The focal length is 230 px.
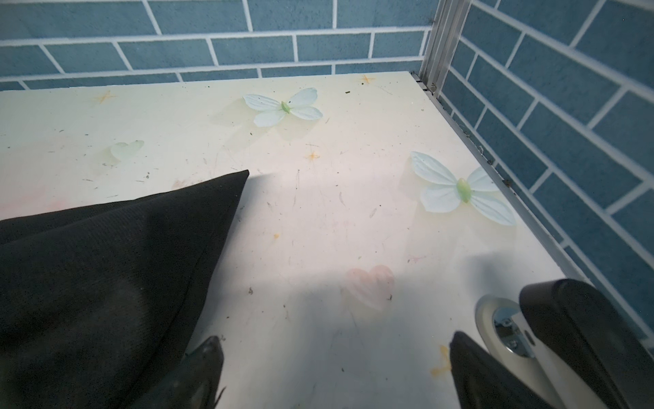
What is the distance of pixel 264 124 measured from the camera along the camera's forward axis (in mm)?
298

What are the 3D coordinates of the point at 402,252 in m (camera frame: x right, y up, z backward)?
(0.061, -0.032, -0.193)

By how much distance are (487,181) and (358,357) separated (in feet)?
0.710

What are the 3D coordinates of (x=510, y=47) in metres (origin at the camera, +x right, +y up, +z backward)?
(0.230, 0.196, -0.293)

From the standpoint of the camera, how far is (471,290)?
17.6 centimetres

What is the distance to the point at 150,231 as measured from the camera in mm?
119

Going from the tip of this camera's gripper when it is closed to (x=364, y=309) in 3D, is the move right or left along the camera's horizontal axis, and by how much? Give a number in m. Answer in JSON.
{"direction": "right", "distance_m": 0.024}

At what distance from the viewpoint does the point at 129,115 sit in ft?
0.996

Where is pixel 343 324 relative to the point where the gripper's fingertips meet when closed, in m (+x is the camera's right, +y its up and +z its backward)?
(0.009, -0.022, -0.063)

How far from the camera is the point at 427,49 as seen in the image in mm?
378

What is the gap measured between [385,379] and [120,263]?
0.152 metres

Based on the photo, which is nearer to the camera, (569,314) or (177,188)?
(569,314)

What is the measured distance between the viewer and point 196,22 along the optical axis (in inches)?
12.57

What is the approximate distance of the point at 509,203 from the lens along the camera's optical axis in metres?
0.231

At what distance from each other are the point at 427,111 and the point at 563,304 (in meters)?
0.282

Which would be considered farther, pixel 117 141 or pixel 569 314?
pixel 117 141

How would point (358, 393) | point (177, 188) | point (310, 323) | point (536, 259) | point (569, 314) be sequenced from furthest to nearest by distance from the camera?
1. point (177, 188)
2. point (536, 259)
3. point (310, 323)
4. point (358, 393)
5. point (569, 314)

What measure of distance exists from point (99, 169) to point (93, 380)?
24.2 centimetres

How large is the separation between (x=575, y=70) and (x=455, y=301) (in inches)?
9.88

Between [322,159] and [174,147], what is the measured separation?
0.565 ft

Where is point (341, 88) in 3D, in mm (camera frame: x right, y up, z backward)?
(18, 182, -362)

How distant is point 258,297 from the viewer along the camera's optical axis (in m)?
0.167

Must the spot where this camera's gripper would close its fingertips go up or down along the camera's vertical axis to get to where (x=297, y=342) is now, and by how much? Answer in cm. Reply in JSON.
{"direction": "down", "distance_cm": 2.9}

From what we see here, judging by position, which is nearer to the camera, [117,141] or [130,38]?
[117,141]

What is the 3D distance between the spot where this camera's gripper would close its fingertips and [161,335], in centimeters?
8.0

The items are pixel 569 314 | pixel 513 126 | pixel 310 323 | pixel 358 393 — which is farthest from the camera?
pixel 513 126

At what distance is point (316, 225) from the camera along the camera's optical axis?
206 mm
